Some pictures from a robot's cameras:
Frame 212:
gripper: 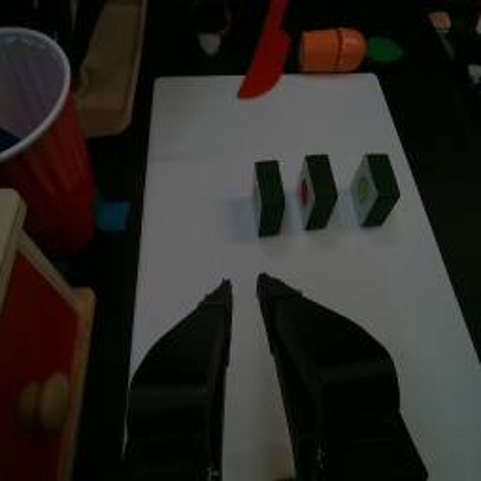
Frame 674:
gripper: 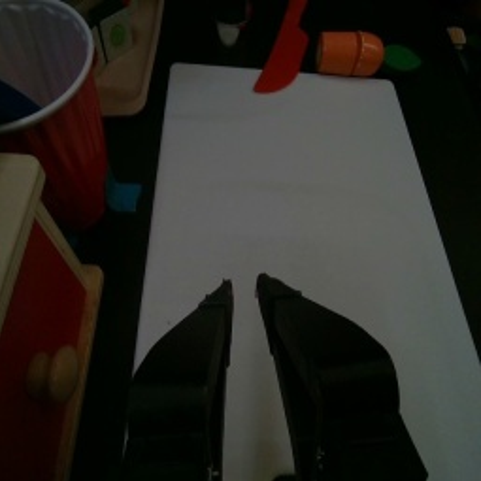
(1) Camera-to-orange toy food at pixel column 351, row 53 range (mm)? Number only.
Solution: 305
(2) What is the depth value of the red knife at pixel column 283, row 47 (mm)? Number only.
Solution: 334
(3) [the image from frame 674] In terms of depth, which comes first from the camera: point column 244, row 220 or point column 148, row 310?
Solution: point column 148, row 310
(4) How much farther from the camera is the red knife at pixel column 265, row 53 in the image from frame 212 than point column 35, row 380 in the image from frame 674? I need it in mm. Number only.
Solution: 192
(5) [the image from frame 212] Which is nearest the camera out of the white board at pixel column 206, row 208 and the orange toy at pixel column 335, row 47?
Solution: white board
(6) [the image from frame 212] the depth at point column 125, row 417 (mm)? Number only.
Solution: 190
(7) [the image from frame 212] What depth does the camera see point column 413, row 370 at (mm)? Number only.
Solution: 206
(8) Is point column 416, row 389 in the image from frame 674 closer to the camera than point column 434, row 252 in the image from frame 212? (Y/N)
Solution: Y
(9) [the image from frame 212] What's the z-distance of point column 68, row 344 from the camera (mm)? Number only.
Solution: 191
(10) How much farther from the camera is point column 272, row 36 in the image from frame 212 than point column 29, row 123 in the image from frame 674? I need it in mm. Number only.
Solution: 197
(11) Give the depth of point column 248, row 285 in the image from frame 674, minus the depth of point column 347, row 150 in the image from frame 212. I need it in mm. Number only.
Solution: -58
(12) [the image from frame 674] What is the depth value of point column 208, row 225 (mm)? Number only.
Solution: 241
